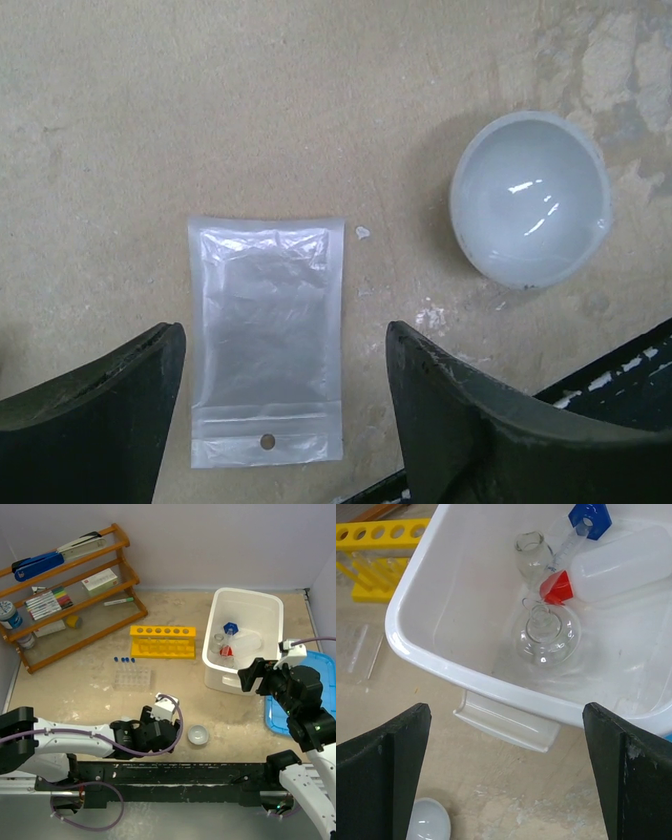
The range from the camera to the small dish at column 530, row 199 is 7.5 in.
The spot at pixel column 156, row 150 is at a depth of 6.6 in.
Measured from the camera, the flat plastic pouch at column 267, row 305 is 7.0 in away.
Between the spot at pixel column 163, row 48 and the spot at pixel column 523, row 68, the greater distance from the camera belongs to the spot at pixel column 523, row 68.
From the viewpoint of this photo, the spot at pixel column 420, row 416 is 4.2 in away.
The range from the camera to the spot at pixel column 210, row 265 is 6.8 in.
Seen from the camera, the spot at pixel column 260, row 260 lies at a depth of 6.9 in.
